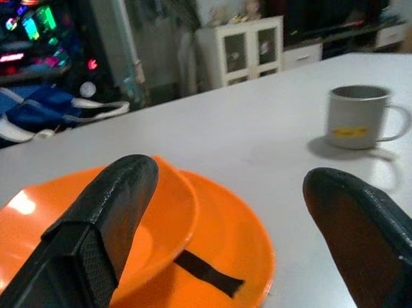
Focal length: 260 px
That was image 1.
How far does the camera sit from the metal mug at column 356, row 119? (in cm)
approx. 37.7 cm

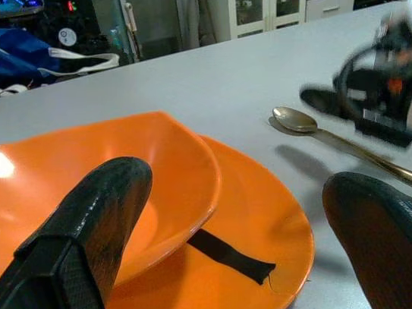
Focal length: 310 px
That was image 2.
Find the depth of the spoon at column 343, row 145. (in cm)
approx. 33.1 cm

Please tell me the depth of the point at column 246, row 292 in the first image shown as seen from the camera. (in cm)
approx. 20.1 cm

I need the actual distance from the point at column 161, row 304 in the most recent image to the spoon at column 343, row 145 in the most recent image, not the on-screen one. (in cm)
approx. 24.7 cm

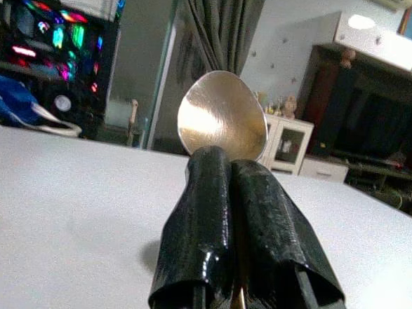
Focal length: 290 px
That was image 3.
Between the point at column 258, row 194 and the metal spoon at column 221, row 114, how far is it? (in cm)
approx. 7.1 cm

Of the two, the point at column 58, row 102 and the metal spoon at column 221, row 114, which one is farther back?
the point at column 58, row 102

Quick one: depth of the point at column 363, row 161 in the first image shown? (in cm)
approx. 37.0 cm

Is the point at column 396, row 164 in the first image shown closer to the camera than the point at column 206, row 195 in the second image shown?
nope

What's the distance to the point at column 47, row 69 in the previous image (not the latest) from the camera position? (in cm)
approx. 79.2 cm

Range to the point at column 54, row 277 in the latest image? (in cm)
approx. 27.4 cm

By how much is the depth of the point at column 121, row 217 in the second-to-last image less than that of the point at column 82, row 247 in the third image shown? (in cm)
24.6 cm

